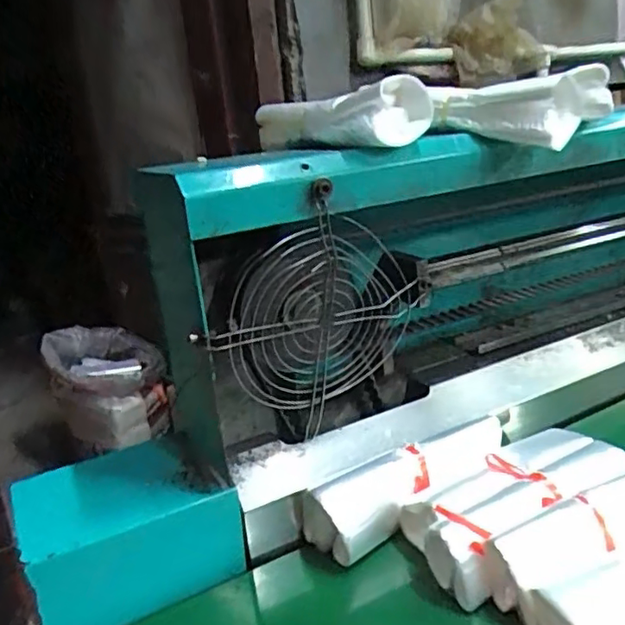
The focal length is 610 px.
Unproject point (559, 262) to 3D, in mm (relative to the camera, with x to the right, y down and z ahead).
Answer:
(268, -54, 664)

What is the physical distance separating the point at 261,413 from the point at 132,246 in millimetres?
1463

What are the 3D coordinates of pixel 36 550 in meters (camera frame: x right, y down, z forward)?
(-0.208, 0.179, 0.462)

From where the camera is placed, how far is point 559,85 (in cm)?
49.4

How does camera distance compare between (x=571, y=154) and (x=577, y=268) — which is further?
(x=577, y=268)

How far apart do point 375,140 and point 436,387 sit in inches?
10.77

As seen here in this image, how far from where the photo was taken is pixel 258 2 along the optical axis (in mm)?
1338

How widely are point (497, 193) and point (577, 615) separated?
13.65 inches

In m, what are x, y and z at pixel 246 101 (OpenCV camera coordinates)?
(-0.157, -0.500, 1.455)

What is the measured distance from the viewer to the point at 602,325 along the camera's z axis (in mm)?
745

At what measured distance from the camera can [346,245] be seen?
510mm

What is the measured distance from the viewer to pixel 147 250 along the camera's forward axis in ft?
6.27

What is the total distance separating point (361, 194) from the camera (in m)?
0.48

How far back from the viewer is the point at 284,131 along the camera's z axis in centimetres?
58.0

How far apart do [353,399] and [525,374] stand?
19.7 cm

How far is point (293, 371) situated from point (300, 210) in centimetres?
13.9

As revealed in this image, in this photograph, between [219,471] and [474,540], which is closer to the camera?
[474,540]

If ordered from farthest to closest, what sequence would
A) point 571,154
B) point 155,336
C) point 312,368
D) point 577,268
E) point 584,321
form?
point 155,336
point 584,321
point 577,268
point 571,154
point 312,368

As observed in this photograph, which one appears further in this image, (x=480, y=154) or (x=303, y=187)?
(x=480, y=154)

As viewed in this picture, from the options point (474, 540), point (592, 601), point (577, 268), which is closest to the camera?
point (592, 601)

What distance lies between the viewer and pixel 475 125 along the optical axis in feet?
1.78

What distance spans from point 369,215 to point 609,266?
0.36 meters

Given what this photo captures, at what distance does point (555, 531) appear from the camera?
468 millimetres
